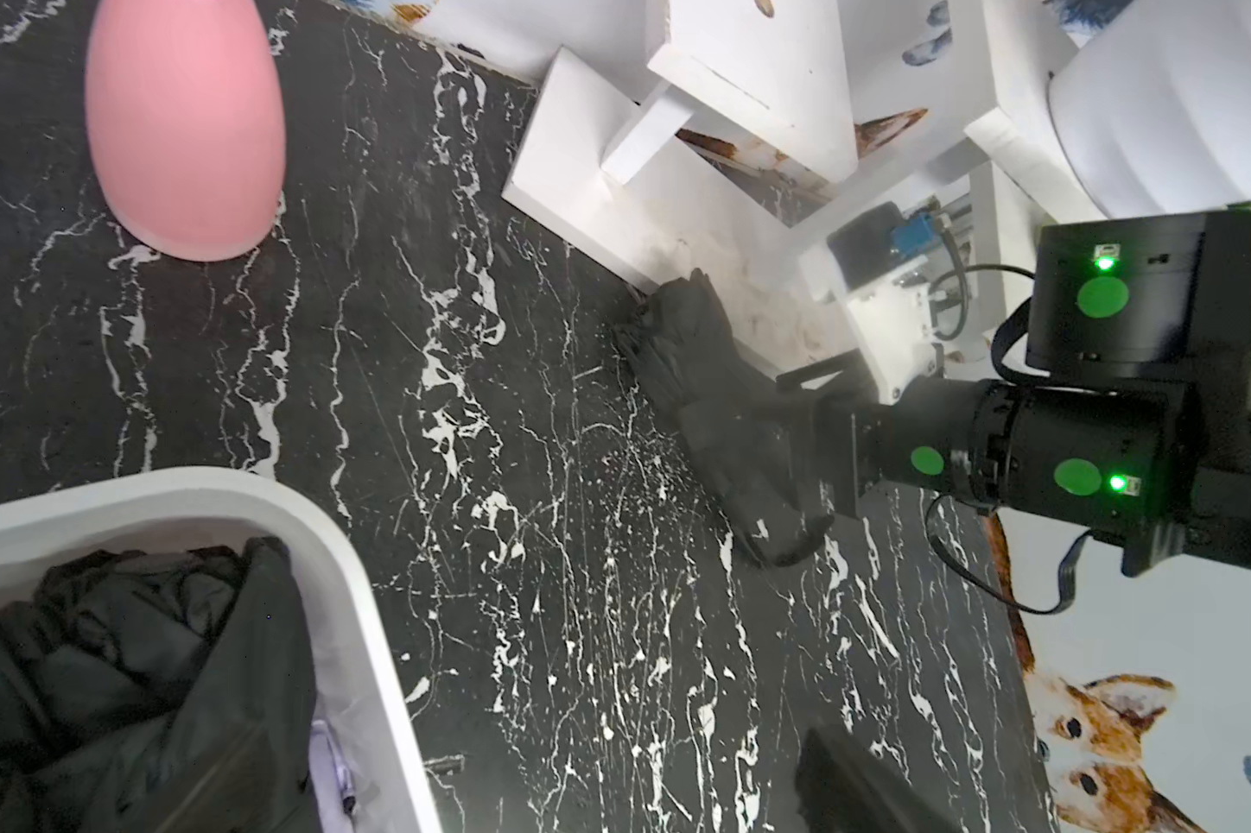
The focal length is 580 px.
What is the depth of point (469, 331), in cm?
37.0
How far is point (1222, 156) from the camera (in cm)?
25.8
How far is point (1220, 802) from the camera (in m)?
0.496
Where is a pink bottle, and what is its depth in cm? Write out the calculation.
Pixel: (186, 119)
Opposite edges: (84, 101), (279, 81)
Apparent span = sqrt((279 - 84)^2 + (101 - 81)^2) = 196 px
Actual span: about 8.1 cm
Distance = focal length * actual span / apparent span = 580 * 8.1 / 196 = 24.0 cm
